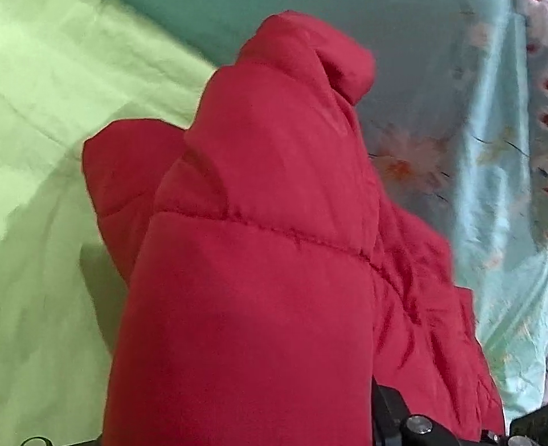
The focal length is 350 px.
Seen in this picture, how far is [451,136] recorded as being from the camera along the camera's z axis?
1.154 ft

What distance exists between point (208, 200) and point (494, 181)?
1.511 feet

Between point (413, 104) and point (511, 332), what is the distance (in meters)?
0.74

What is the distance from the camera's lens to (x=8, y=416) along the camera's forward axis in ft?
0.32

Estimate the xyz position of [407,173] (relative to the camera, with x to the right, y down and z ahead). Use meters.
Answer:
(0.157, -0.062, 0.398)

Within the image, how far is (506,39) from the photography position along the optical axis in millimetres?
274

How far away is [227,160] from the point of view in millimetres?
94

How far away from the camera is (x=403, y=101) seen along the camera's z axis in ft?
1.09

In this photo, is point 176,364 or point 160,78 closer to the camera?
point 176,364

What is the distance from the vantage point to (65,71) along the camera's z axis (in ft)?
0.61

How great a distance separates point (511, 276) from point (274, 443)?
77.3 centimetres

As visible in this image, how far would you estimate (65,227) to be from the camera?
0.16 metres

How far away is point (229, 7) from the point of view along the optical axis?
0.27 metres

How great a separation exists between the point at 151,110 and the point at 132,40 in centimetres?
6.9

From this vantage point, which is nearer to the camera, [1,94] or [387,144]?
[1,94]

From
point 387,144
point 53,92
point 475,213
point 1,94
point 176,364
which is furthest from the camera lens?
point 475,213

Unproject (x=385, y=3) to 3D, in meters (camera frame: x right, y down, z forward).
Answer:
(0.096, -0.198, 0.259)

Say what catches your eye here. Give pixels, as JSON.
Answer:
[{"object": "red padded jacket", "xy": [248, 292]}]
